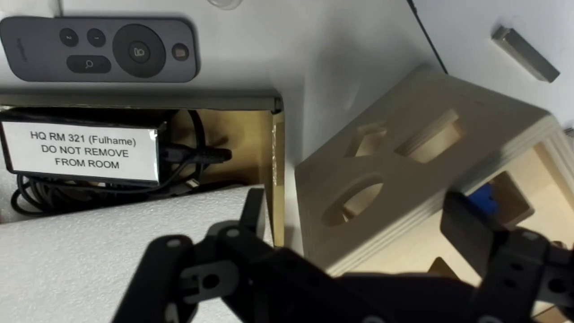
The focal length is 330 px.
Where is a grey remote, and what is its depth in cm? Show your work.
Pixel: (63, 50)
Endpoints: (98, 81), (99, 18)
Span in the image = √((99 − 98)² + (81 − 18)²) = 63 px
Actual span ≈ 4.6 cm
Depth = focal length × actual span / span in the image = 330 × 4.6 / 63 = 24.1 cm
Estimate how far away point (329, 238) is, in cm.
19.5
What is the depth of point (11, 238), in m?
0.260
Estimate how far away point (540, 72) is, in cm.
27.2
